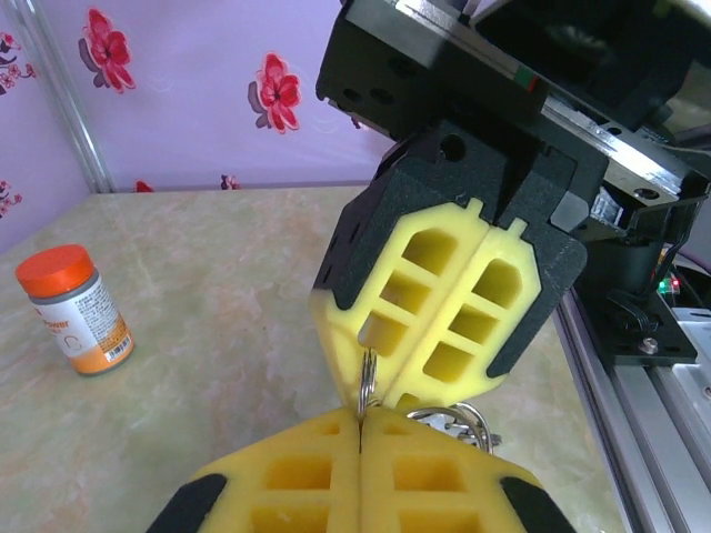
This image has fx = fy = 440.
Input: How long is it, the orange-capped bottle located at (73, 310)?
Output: 11.5 cm.
